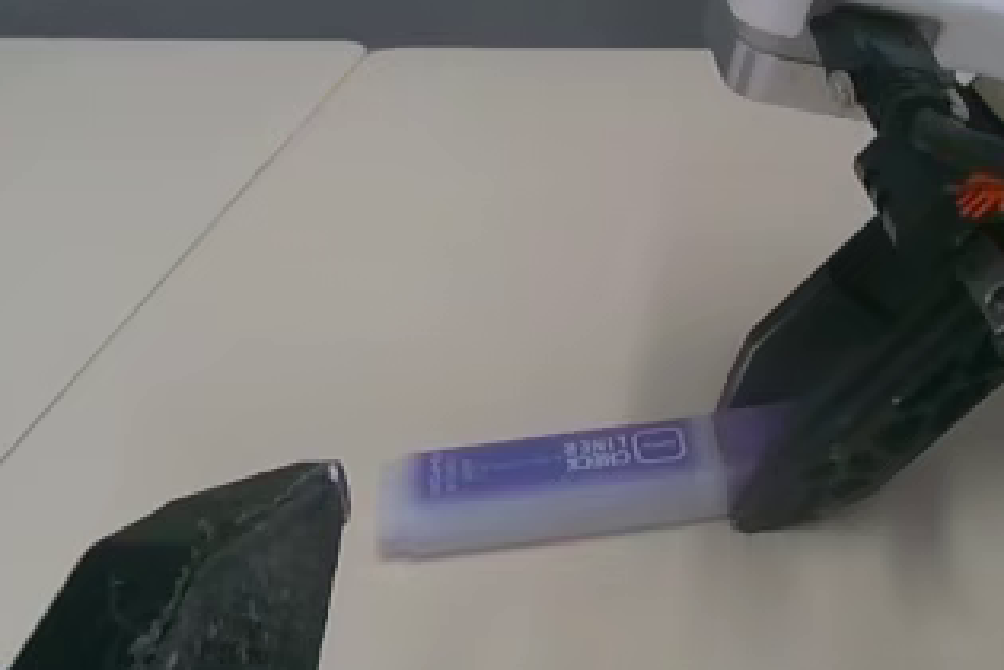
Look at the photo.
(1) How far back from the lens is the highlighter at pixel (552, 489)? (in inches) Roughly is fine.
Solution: 11
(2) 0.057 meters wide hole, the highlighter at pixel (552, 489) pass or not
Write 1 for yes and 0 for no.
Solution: 1
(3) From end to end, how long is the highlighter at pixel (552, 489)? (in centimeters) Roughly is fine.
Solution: 9
